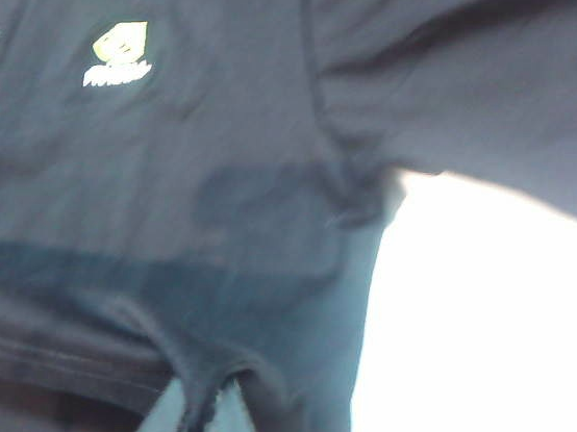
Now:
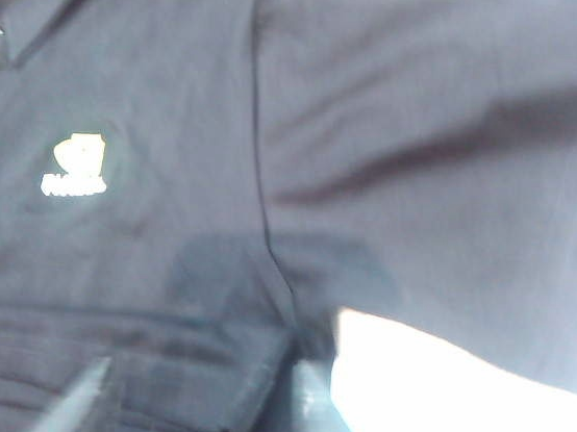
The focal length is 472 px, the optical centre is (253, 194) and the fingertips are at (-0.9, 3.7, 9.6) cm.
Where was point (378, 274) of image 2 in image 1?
[441, 136]
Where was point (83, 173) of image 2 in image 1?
[127, 61]
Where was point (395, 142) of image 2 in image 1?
out of view
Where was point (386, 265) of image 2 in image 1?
[452, 127]
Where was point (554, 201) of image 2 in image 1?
out of view
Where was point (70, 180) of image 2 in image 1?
[113, 70]
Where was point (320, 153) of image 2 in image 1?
[377, 19]
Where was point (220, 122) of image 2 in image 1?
out of view
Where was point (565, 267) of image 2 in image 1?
out of view
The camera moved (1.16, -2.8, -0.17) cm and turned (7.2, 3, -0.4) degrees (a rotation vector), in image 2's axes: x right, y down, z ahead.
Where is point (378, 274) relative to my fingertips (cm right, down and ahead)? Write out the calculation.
Match in image 1: (441, 136)
Lens distortion: small
Without the rotation = (441, 136) rotated by (-7.2, -3, 0.4) degrees = (412, 197)
Shift in y = 197 - 274 = -77 px
Pixels from centre = 197 - 194 = 3 px
Depth = (focal length × move down - pixels from centre × move ahead) / shift = (472 × (-2.8) - 3 × (-0.17)) / (-77) = (-1321.6 - (-0.51)) / (-77) = -1321.09 / (-77) = 17.2 cm
Right of the camera = (x - centre x) × depth / focal length = (378 - 253) × 17.2 / 472 = 4.6 cm
Down from the camera = (y - centre y) × depth / focal length = (274 - 194) × 17.2 / 472 = 2.9 cm
Offset = (right, down, depth) - fingertips = (4.6, 2.9, 17.2) - (-0.9, 3.7, 9.6) = (5.5, -0.8, 7.6) cm
If I closed now, would that point be between the fingertips? no
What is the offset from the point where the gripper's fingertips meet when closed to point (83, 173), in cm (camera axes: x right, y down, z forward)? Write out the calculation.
Match in image 1: (127, 61)
Lens distortion: small
Without the rotation = (127, 61) rotated by (-7.2, -3, 0.4) degrees = (105, 121)
Shift in y = 121 - 173 = -52 px
Pixels from centre = 121 - 194 = -73 px
Depth = (focal length × move down - pixels from centre × move ahead) / shift = (472 × (-2.8) - (-73) × (-0.17)) / (-52) = (-1321.6 - 12.41) / (-52) = -1334.01 / (-52) = 25.7 cm
Right of the camera = (x - centre x) × depth / focal length = (83 - 253) × 25.7 / 472 = -9.3 cm
Down from the camera = (y - centre y) × depth / focal length = (173 - 194) × 25.7 / 472 = -1.1 cm
Offset = (right, down, depth) - fingertips = (-9.3, -1.1, 25.7) - (-0.9, 3.7, 9.6) = (-8.4, -4.8, 16.1) cm
If I closed now, would that point be between the fingertips? no
